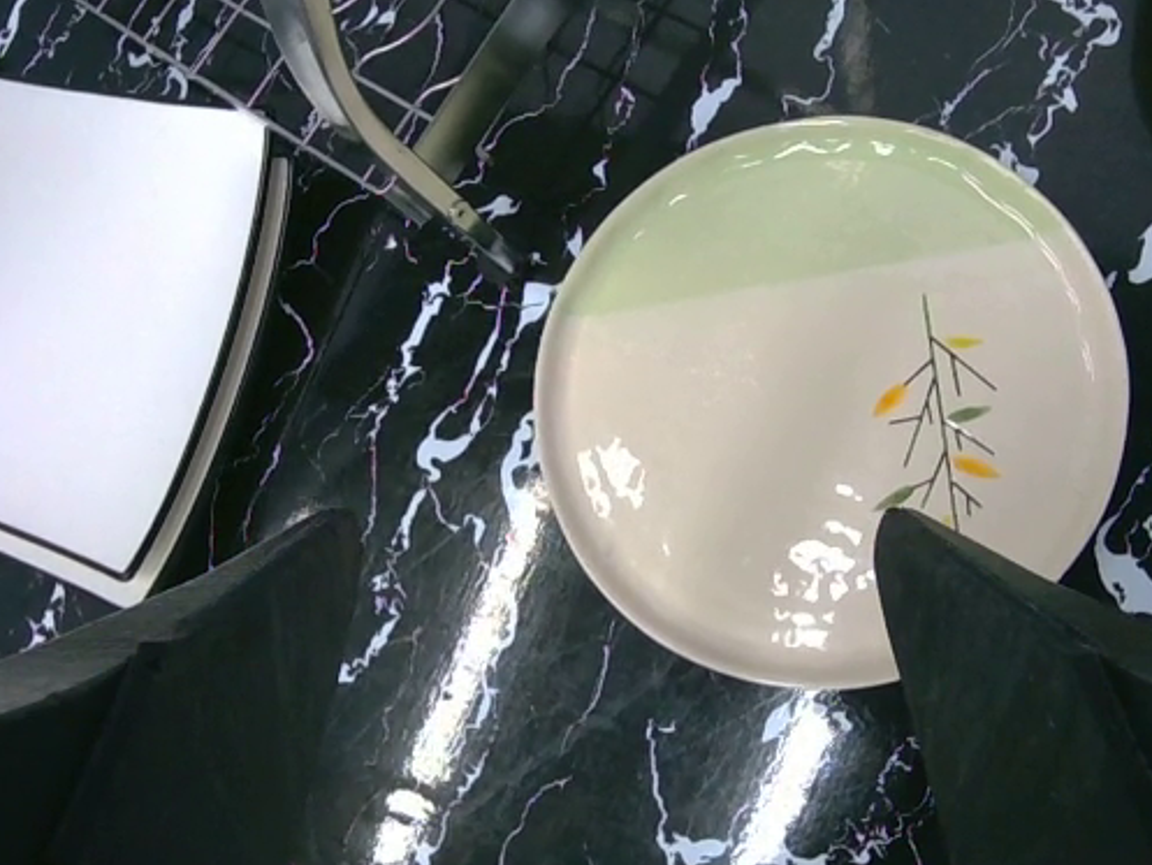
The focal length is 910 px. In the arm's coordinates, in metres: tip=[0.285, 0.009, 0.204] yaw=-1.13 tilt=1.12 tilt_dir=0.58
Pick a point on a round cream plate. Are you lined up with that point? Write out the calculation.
Round cream plate: pixel (835, 321)
Spot straight below the gripper: (770, 584)
Error right in the picture: about 0.029 m
Error up in the picture: about 0.095 m
Picture right, in the arm's axes = (cos(yaw), sin(yaw)) = (cos(-1.13), sin(-1.13)) = (0.427, -0.904)
Picture up, in the arm's axes = (-sin(yaw), cos(yaw)) = (0.904, 0.427)
Move = error right * picture right + error up * picture up = 0.029 * (0.427, -0.904) + 0.095 * (0.904, 0.427) = (0.098, 0.014) m
Target = tip + move = (0.285, 0.009) + (0.098, 0.014) = (0.383, 0.023) m
Length of the move = sqrt(0.098^2 + 0.014^2) = 0.099 m
Lined up (within 0.02 m)? 0.099 >= 0.02, so no
